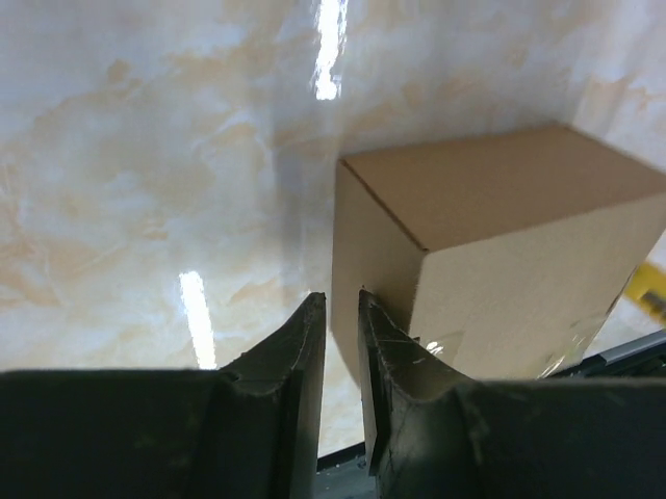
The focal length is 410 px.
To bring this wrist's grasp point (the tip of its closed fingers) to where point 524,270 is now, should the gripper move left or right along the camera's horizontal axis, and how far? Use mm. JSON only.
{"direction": "right", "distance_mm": 59}

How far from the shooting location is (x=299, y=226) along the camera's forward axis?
16.3cm

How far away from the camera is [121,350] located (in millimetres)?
166

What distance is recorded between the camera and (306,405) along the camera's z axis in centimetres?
7.5

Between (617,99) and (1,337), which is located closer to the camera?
(1,337)

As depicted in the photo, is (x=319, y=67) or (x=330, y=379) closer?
(x=319, y=67)

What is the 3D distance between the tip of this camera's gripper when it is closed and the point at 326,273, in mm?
37

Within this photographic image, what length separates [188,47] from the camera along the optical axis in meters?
0.111

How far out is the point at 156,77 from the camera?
11.2 cm

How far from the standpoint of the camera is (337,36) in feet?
0.409

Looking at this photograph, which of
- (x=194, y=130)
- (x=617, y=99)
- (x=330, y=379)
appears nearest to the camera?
(x=194, y=130)

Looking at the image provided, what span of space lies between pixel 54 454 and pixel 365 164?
0.419 feet

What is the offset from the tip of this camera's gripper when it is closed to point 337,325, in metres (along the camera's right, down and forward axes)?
(-0.001, 0.017, 0.045)

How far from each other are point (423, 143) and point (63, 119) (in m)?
0.120

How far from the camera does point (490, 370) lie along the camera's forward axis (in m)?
0.165

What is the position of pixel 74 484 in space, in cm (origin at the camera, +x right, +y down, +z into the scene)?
(-1.9, 1.7, 2.9)

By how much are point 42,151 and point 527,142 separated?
0.557 ft

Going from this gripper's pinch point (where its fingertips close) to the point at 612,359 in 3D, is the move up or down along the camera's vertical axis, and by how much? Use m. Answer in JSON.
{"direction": "down", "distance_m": 0.094}

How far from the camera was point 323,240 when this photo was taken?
0.565 feet

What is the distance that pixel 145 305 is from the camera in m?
0.157

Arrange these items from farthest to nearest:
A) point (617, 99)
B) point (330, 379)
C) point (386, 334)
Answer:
point (330, 379) → point (617, 99) → point (386, 334)

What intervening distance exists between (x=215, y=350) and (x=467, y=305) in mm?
117

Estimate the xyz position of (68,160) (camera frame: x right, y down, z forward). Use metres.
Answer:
(-0.078, -0.026, 0.116)

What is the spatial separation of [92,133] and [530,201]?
13.3cm

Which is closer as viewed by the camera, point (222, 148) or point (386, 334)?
point (386, 334)

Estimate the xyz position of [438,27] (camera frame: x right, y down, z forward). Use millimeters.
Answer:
(33, -74, 135)

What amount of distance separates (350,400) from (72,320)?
171mm
